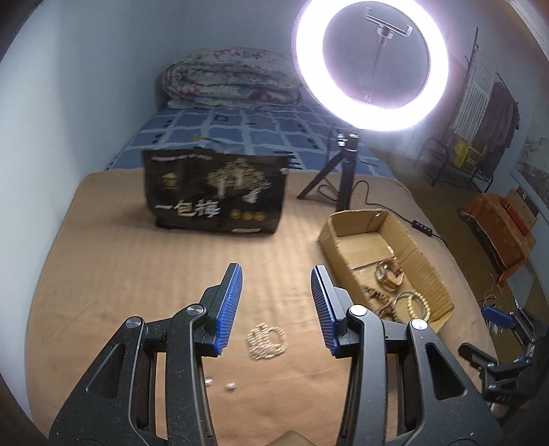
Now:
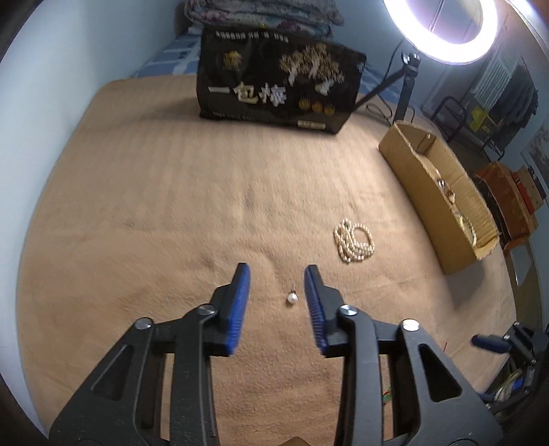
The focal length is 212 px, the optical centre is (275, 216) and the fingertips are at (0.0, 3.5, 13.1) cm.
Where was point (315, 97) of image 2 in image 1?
[244, 208]
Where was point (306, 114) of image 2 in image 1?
[239, 222]
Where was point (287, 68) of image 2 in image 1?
[215, 183]
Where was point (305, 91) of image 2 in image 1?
[235, 202]
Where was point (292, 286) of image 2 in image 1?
[209, 374]
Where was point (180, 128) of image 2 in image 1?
[139, 237]
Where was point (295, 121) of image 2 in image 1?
[231, 229]
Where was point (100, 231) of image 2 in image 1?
[84, 318]
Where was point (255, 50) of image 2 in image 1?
[186, 171]
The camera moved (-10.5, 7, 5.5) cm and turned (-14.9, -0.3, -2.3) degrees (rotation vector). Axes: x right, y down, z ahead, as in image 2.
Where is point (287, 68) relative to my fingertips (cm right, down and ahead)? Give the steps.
In image 1: (215, 183)
Lens distortion: too large to triangulate
Depth by eye ≈ 23.9 cm
Right of the camera ≈ 1.6 cm
Down from the camera ≈ -20.4 cm
Offset = (right, down, depth) − fingertips = (1.6, -20.4, 23.9) − (0.0, 3.5, 13.1) = (1.6, -23.9, 10.8) cm
Between the fingers? no
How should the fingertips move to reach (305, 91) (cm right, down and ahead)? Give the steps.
In image 1: (235, 202)
Lens distortion: too large to triangulate
Depth by eye ≈ 26.6 cm
Right of the camera ≈ 4.3 cm
Down from the camera ≈ -18.1 cm
Offset = (right, down, depth) − fingertips = (4.3, -18.1, 26.6) − (0.0, 3.5, 13.1) = (4.3, -21.6, 13.5) cm
Between the fingers? no
